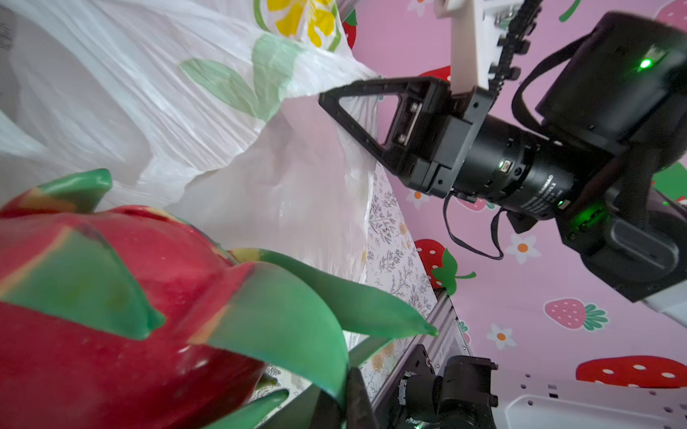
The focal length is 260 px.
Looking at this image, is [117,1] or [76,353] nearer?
[76,353]

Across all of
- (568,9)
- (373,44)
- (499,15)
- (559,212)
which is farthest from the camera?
(373,44)

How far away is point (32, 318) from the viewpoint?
62 mm

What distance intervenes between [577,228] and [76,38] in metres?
0.295

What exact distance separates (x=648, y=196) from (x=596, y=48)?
0.299 feet

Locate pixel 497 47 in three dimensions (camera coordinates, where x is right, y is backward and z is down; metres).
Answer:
(0.103, -0.184, -0.105)

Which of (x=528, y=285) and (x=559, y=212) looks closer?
(x=559, y=212)

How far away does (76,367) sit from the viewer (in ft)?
0.200

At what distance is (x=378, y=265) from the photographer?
502mm

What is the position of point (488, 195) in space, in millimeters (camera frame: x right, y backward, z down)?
(114, -208, -13)

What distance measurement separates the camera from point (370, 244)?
0.510 m

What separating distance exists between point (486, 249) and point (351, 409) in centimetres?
62.6

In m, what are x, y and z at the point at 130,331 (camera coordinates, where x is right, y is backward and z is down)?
(-0.055, -0.067, 0.028)

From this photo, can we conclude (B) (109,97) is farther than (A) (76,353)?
Yes

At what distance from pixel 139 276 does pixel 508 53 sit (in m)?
0.237

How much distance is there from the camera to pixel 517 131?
0.193 meters

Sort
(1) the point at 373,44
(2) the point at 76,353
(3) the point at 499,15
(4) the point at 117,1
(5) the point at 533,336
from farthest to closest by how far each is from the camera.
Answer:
(1) the point at 373,44, (5) the point at 533,336, (3) the point at 499,15, (4) the point at 117,1, (2) the point at 76,353

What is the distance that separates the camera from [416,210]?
686mm

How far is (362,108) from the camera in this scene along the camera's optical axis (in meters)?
0.198

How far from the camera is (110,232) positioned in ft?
0.265

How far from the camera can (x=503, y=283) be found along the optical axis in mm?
599

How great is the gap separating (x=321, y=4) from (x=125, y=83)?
109mm

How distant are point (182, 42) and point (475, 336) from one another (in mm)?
773
